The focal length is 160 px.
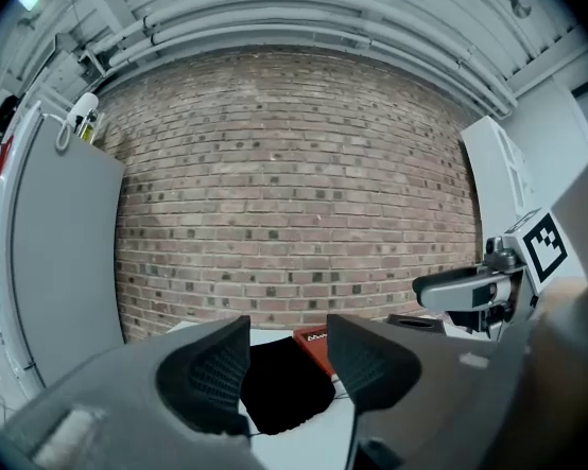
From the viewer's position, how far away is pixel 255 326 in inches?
24.07

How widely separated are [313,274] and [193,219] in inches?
22.28

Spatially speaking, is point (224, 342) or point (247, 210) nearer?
point (224, 342)

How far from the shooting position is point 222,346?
5.8 centimetres

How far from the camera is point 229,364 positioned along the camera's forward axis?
0.063 meters

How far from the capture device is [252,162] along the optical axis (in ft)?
2.156

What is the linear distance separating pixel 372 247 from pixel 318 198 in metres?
0.319

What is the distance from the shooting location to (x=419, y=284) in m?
0.171

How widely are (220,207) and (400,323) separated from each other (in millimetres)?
820

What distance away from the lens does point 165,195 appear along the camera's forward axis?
613 millimetres

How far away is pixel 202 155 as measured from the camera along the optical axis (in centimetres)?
64.0

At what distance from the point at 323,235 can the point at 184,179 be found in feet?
2.216

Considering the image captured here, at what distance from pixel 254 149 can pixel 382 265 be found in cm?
78.5

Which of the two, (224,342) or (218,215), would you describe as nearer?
(224,342)

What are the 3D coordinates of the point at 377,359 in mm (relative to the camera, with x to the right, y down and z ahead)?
(34, 49, 50)

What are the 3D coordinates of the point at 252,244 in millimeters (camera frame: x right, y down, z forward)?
(-170, 38, 635)

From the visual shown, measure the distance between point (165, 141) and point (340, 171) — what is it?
2.958 feet

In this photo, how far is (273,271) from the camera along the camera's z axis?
63.5 centimetres

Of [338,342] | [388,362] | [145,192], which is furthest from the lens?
[145,192]

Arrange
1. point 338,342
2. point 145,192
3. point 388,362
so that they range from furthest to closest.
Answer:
point 145,192 → point 338,342 → point 388,362

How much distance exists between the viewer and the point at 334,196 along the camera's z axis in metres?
0.678

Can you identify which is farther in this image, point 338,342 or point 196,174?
point 196,174

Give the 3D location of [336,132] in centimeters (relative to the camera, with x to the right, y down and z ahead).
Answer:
(21.3, -50.5, 70.2)
